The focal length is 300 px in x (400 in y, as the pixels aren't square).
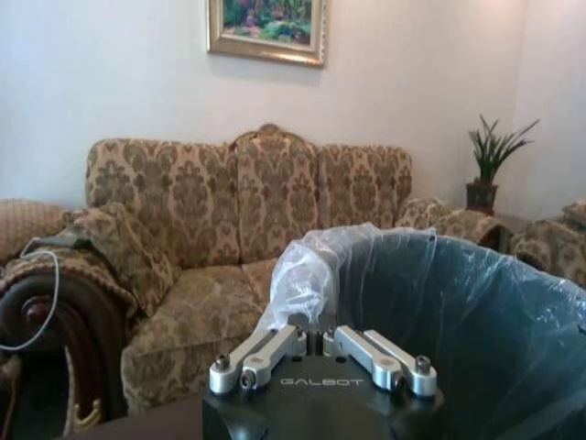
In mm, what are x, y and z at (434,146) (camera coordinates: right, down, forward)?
(1227, -518, 2655)

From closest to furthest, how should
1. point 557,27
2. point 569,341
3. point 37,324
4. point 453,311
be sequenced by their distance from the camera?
point 569,341, point 453,311, point 37,324, point 557,27

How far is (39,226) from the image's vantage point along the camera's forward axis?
50.52 inches

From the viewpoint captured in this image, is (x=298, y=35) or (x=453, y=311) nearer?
(x=453, y=311)

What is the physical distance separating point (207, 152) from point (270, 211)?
0.439 meters

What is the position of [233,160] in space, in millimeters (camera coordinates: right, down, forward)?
(-374, -274, 1737)

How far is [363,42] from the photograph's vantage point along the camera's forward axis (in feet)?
7.387

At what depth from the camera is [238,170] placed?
1745mm

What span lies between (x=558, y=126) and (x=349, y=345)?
3.536m

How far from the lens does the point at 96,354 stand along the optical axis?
992 mm

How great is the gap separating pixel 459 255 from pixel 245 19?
76.85 inches

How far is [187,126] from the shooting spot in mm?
1853

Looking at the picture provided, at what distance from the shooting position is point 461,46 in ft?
8.600

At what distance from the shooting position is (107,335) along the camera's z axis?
3.294 feet

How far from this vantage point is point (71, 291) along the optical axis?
0.947 meters

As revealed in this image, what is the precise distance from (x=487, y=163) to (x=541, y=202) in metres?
0.798

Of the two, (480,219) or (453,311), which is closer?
(453,311)

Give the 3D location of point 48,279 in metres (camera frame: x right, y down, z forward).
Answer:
(-0.788, 0.132, 0.927)

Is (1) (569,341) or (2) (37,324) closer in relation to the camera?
(1) (569,341)

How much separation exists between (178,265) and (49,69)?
3.380 feet

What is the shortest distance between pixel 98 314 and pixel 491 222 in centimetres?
184.5

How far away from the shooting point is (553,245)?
1.490m

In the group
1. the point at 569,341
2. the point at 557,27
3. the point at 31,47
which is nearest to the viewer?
the point at 569,341
